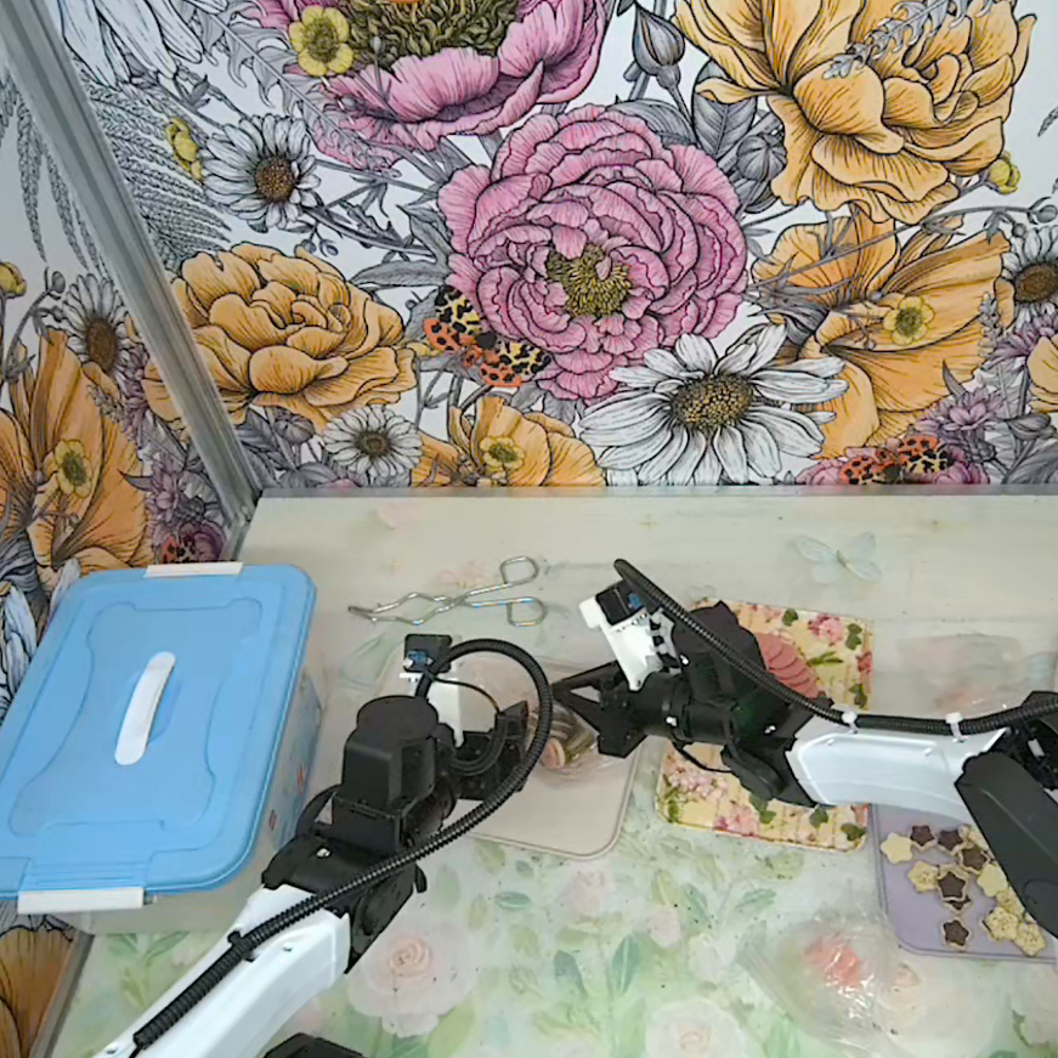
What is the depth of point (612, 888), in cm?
89.6
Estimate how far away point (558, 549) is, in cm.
118.6
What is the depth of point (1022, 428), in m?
1.207
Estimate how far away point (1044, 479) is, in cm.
127.8
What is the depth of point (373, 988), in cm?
83.6
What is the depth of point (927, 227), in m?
1.000
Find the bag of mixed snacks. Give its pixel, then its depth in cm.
(848, 977), 80.4 cm
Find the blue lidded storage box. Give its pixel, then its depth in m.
(152, 763), 0.784 m
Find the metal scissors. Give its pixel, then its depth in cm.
(524, 611), 112.2 cm
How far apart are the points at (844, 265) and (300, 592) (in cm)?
68.0
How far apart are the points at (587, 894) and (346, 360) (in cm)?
68.9
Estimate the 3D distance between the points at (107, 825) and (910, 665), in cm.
81.5
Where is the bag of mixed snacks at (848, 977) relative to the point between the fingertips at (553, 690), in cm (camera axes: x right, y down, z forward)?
26.5, 24.0, -7.8
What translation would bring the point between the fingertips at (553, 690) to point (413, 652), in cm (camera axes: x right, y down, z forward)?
-9.3, -4.9, -15.9
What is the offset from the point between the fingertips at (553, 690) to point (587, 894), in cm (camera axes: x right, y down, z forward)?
3.2, 19.9, 1.2
